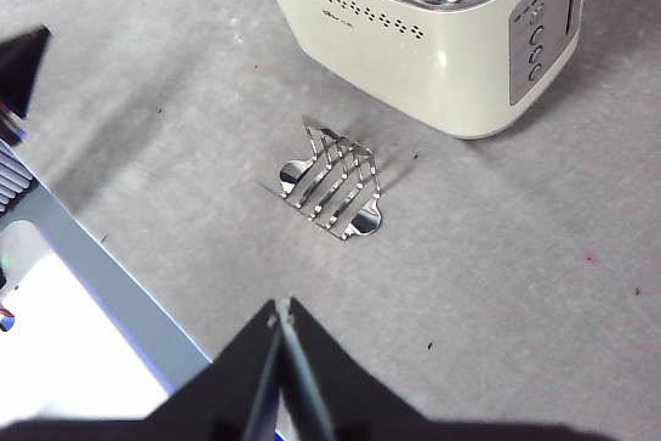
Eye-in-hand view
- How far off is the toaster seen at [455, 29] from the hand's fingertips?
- 27.6 centimetres
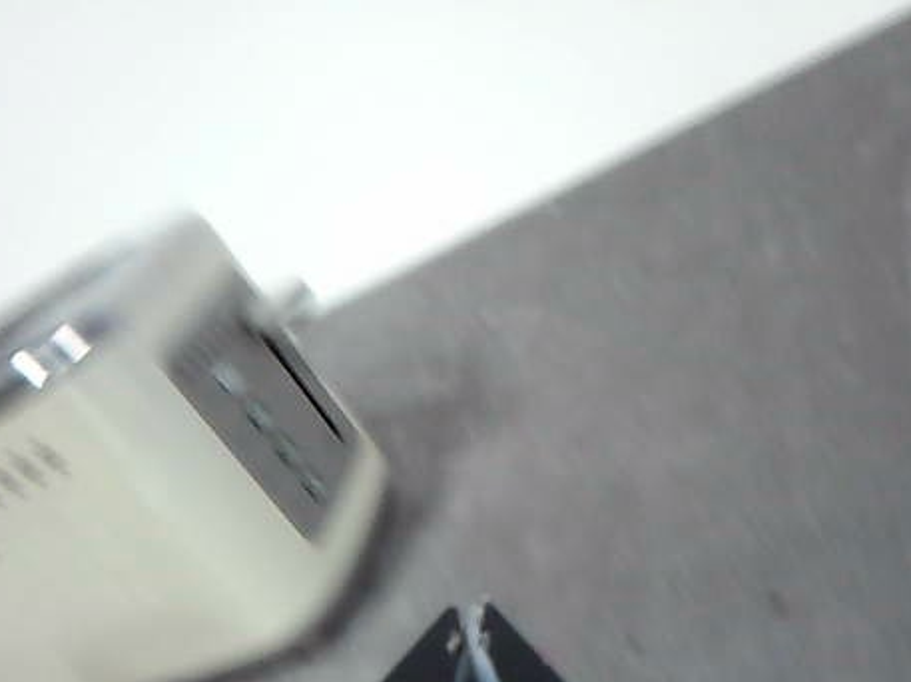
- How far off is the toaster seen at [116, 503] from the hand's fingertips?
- 28.8 centimetres
